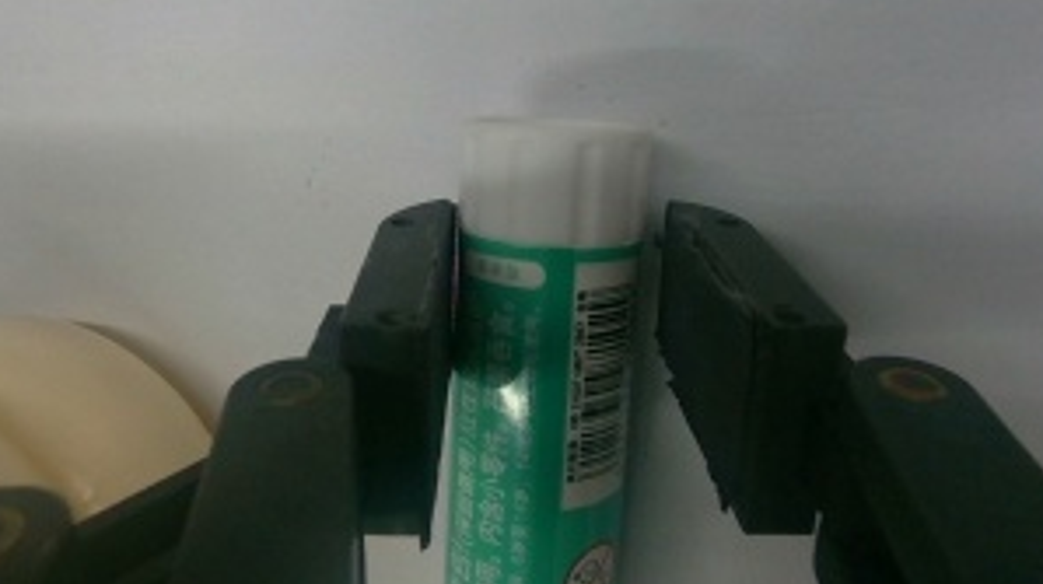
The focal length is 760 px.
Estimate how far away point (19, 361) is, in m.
0.121
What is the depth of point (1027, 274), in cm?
9.1
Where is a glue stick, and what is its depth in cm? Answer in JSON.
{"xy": [551, 173], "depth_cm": 7.9}
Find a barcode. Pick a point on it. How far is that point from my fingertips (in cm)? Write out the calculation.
Where the fingertips would meet: pixel (551, 278), depth ≈ 11.2 cm
Barcode: pixel (603, 302), depth ≈ 8.2 cm
Forward = object depth - fingertip depth = 8.2 - 11.2 = -3.0 cm
Right of the fingertips ≈ 0.3 cm
Down from the fingertips ≈ 0.0 cm
Total distance = √(forward² + right² + down²) = √((-3.0)² + 0.3² + 0.0²) = 3.0 cm
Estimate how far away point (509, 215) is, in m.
0.080
